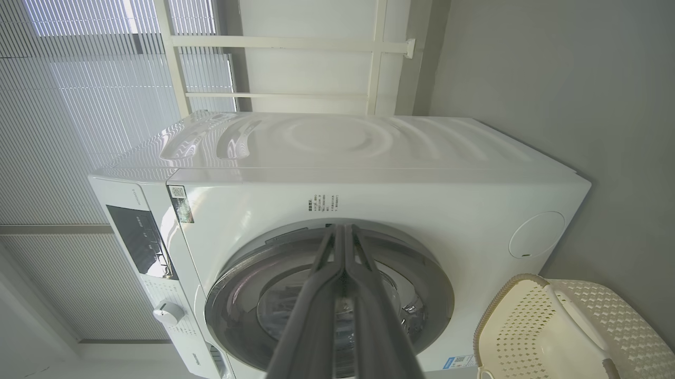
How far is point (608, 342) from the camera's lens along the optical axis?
1.070ft

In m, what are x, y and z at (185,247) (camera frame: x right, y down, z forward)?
(-0.248, 0.057, 0.419)

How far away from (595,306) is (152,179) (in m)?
0.69

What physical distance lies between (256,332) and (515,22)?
3.100 ft

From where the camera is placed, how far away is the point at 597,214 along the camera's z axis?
1.398 ft

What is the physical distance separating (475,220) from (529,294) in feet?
0.57

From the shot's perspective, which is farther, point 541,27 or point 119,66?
point 119,66

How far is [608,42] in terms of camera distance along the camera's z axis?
15.66 inches

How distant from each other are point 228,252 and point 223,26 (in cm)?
109.9

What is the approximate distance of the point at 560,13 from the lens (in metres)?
0.48

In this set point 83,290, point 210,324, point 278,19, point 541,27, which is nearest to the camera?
point 210,324

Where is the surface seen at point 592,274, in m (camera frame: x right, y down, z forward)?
(0.450, 0.109, 0.434)

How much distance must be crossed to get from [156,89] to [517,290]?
1663 mm

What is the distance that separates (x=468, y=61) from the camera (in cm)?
81.7

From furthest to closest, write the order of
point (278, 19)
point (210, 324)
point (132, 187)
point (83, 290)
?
point (83, 290)
point (278, 19)
point (210, 324)
point (132, 187)

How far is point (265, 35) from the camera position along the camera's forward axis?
1076 mm

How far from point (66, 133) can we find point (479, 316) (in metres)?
2.02

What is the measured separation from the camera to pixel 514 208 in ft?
1.40

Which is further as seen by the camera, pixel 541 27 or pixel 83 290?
pixel 83 290

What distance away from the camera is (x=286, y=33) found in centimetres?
107.9

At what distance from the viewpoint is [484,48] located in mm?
731

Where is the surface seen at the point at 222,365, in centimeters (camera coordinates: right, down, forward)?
(-26.6, 35.8, 59.3)

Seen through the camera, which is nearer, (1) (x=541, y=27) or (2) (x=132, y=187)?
(2) (x=132, y=187)
